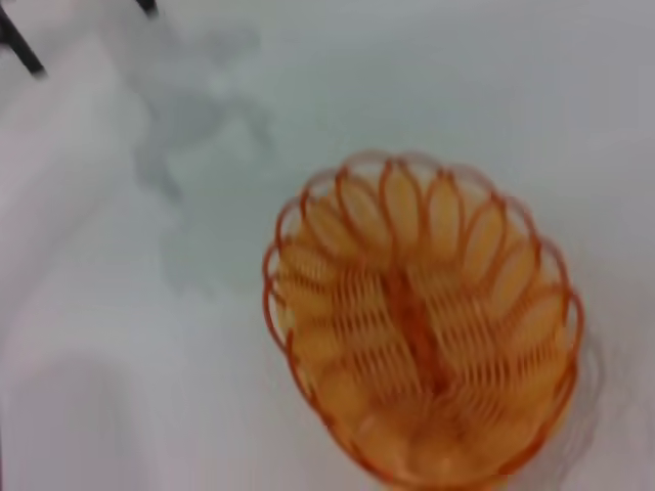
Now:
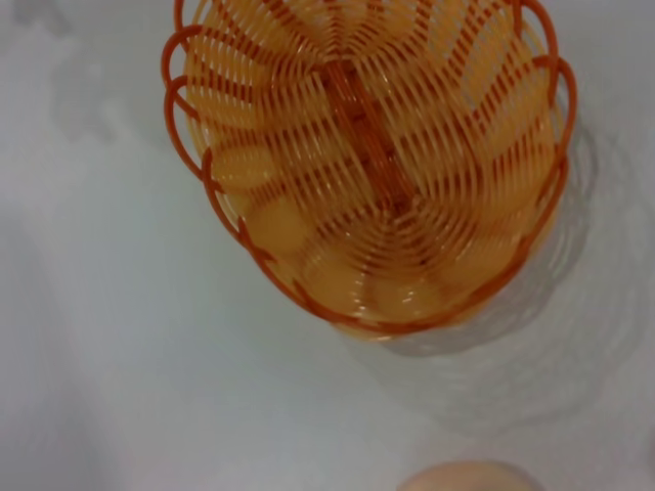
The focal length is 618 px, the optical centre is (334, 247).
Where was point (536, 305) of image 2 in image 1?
[554, 485]
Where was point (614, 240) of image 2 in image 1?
[619, 435]
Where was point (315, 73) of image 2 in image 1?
[376, 276]
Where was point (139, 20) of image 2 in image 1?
[237, 216]
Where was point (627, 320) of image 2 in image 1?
out of view
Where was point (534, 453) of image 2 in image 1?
out of view
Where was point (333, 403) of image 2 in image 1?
out of view
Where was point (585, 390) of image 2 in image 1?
out of view
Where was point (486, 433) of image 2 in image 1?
out of view
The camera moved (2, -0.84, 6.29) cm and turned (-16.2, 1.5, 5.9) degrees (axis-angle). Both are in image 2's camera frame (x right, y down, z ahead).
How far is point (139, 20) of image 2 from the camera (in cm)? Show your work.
Same point in image 1: (237, 216)
Lens distortion: small
Corrected for the turn = (237, 216) rotated by (16.2, -1.5, -5.9) degrees = (202, 45)
Parallax in x = 202 - 139 = 63 px
Pixels from centre = 202 - 334 = -132 px
Depth = (focal length * move right - pixels from centre * move ahead) / parallax = (618 * 2 - (-132) * 6.29) / 63 = (1236 - (-830.28)) / 63 = 2066.28 / 63 = 32.8 cm
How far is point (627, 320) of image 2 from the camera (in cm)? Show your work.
Same point in image 1: out of view, so can't triangulate
Estimated depth ≈ 23.7 cm
